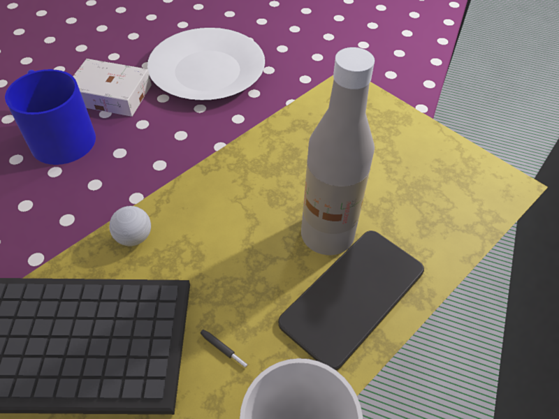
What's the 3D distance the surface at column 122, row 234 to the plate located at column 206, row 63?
about 33.2 centimetres
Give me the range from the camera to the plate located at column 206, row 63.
about 76.4 centimetres
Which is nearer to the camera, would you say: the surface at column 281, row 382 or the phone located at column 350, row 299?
the surface at column 281, row 382
